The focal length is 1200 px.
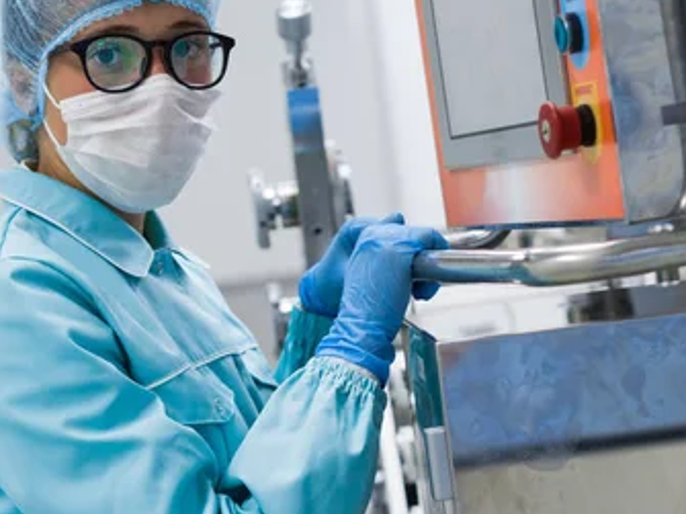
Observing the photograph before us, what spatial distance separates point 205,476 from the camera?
932 mm

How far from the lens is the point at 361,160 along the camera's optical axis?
4.31 meters

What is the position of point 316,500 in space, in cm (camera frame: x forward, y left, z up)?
(89, 2, -18)

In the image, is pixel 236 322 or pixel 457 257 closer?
pixel 457 257

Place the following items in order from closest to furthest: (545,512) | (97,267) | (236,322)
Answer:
(545,512) → (97,267) → (236,322)

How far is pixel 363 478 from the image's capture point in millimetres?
917

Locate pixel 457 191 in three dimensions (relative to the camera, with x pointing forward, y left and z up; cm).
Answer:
(134, -13, 7)

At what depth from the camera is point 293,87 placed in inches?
66.6

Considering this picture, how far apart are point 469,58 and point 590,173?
26cm

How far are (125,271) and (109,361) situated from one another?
139 mm

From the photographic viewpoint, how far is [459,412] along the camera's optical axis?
83 centimetres

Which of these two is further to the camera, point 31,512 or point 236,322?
point 236,322

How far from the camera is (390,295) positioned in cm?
96

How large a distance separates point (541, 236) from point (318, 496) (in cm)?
81

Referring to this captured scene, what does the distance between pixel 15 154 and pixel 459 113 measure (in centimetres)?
46

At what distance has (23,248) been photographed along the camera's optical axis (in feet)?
3.31

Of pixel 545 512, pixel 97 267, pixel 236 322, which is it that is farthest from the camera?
pixel 236 322

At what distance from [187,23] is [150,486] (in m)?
0.44

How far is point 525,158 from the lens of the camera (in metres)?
1.12

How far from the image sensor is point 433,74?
135cm

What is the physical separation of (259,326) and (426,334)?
11.1 feet

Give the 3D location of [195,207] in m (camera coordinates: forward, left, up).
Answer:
(4.26, 0.52, 0.17)

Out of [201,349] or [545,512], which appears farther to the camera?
[201,349]
